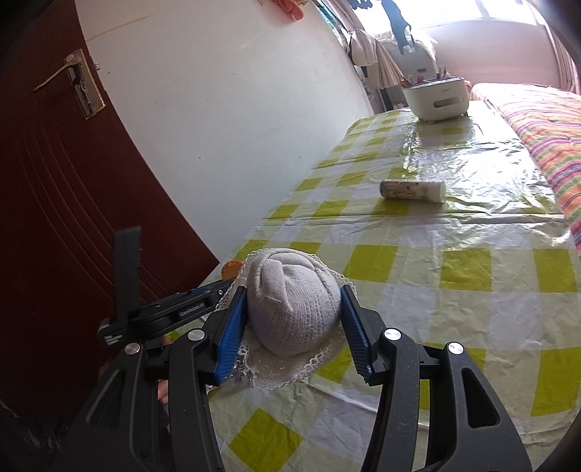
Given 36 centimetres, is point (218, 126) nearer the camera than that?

no

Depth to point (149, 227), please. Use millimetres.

352

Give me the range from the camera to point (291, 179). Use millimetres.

808

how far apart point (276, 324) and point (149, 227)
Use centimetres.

37.3

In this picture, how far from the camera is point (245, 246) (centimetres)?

41.5

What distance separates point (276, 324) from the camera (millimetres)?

88

